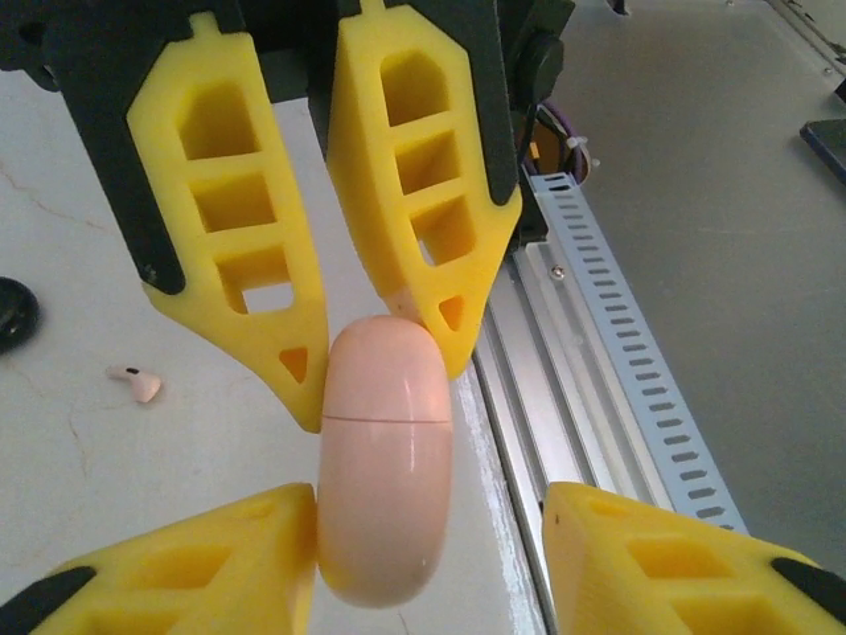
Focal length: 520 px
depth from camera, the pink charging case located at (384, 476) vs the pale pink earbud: closer
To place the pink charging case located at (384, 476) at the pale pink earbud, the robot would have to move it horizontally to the left in the image.
